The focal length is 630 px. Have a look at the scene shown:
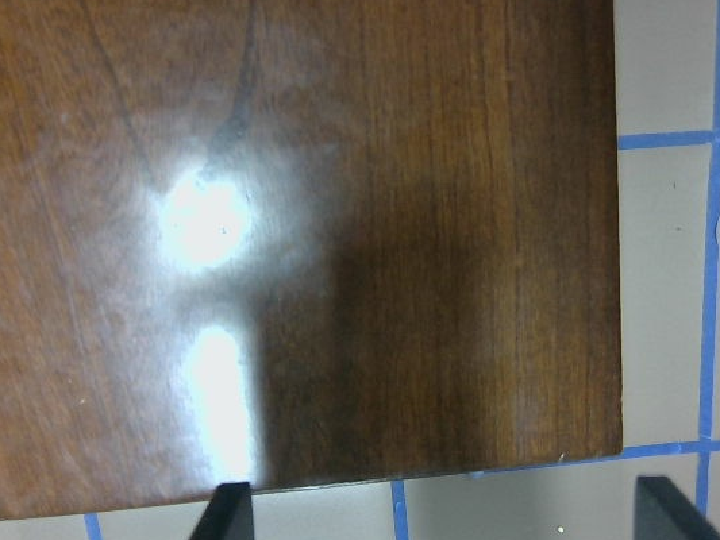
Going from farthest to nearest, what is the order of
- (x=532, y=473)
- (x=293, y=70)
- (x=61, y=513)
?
(x=532, y=473)
(x=61, y=513)
(x=293, y=70)

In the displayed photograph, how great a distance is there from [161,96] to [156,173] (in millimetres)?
27

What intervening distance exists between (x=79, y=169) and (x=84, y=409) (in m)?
0.094

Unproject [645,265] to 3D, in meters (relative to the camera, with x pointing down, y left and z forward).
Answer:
(-0.003, -0.206, 0.444)

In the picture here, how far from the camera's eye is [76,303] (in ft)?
0.796

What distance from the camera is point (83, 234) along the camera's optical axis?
0.237 metres

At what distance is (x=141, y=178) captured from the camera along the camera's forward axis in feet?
0.759

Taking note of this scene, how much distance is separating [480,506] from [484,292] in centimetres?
31.9

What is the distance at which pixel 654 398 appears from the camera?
470 millimetres

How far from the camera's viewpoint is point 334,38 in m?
0.215

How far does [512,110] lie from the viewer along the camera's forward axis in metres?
0.218

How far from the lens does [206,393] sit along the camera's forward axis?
0.248 m

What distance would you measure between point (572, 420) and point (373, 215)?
11.4 centimetres

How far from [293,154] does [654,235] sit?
0.317 metres

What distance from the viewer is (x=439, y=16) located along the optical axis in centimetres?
21.2

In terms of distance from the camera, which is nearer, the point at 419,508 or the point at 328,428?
the point at 328,428

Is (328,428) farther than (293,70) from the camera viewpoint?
Yes

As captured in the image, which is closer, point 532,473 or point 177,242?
point 177,242

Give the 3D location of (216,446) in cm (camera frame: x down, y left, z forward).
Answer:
(7.0, 5.7, 25.2)

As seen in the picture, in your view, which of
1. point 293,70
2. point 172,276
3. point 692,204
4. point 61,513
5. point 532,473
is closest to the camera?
point 293,70

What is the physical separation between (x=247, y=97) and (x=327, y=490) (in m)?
0.360

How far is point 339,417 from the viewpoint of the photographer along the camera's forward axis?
0.247 metres

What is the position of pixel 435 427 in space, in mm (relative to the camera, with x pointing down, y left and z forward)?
(63, -30, 248)
